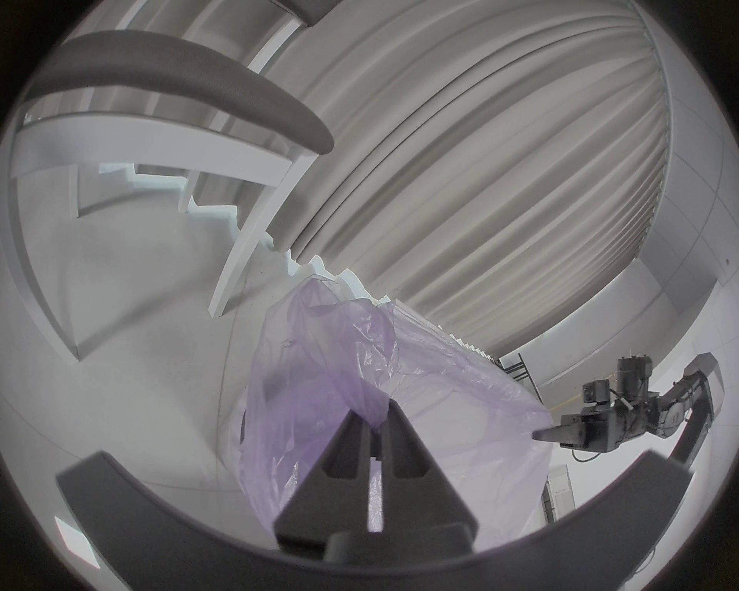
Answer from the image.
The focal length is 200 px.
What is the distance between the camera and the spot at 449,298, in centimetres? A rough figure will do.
about 105 cm

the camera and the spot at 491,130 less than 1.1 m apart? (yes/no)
yes

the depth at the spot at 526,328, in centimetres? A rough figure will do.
about 176 cm

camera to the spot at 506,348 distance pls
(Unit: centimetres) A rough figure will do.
about 215 cm

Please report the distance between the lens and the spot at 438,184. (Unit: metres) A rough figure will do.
about 0.61 m

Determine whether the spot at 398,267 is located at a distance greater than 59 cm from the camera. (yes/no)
yes

